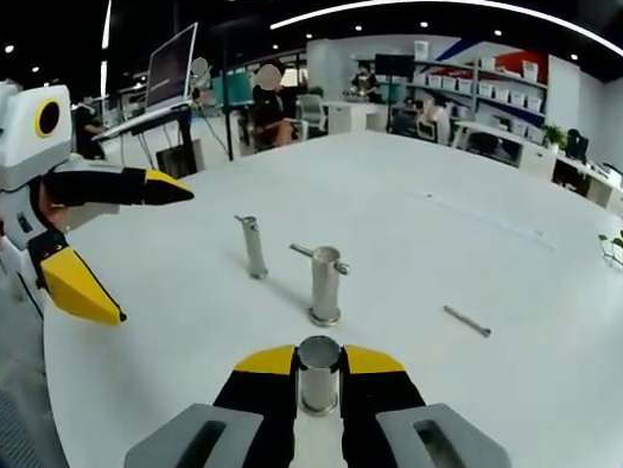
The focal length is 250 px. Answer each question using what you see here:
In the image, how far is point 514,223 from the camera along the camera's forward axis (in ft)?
1.08

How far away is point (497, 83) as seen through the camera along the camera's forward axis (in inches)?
123.46

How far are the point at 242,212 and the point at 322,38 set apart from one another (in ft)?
20.01

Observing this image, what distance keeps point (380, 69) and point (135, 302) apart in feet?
13.66

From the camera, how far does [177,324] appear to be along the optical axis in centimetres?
18.6

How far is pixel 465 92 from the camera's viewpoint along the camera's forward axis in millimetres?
3599

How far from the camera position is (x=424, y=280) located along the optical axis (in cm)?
23.2

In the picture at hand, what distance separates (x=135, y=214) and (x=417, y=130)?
424.8cm

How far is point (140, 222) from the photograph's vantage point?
13.66 inches

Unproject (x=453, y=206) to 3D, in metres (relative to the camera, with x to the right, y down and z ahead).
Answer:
(0.244, -0.048, 0.381)

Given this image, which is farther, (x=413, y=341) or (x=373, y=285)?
(x=373, y=285)

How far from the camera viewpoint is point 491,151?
2.94 metres

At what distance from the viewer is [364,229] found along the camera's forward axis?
0.32 metres

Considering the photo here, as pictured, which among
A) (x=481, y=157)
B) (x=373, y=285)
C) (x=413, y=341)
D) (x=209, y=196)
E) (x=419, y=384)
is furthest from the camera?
(x=481, y=157)

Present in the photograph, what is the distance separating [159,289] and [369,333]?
8.18 inches

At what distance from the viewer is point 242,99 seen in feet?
5.26

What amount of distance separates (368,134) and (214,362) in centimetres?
97.5

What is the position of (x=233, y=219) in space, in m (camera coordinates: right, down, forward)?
(-0.111, -0.021, 0.347)

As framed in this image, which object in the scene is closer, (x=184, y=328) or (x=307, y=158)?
(x=184, y=328)

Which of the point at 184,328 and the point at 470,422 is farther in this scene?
the point at 184,328

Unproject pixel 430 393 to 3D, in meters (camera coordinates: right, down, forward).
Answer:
(0.082, 0.109, 0.133)

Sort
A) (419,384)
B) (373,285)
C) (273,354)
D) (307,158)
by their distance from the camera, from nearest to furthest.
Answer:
(273,354)
(419,384)
(373,285)
(307,158)

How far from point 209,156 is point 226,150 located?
0.513ft
